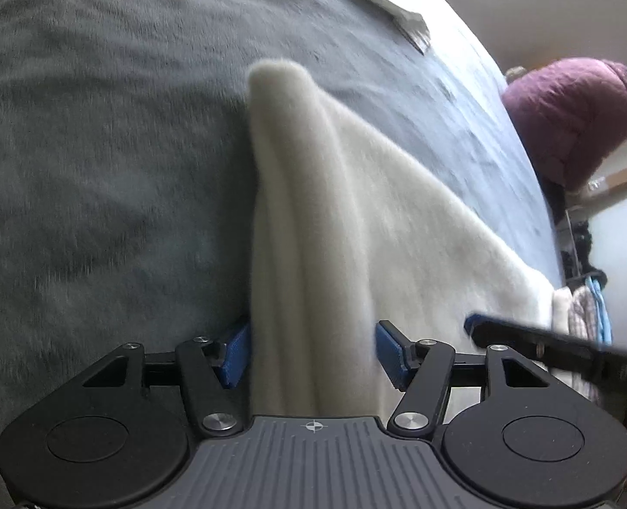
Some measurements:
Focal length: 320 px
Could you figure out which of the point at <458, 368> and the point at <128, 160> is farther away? The point at <128, 160>
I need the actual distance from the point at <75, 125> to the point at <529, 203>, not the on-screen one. About 794mm
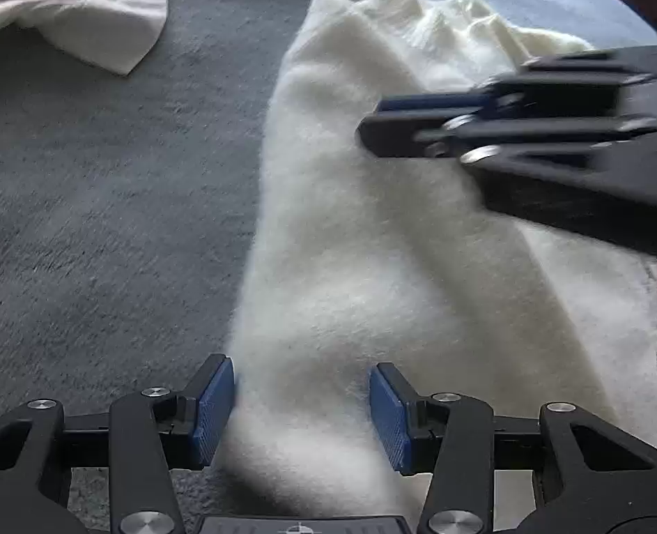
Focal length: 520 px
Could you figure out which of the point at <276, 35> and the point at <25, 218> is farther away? The point at <276, 35>
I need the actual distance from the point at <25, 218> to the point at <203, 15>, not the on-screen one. About 163mm
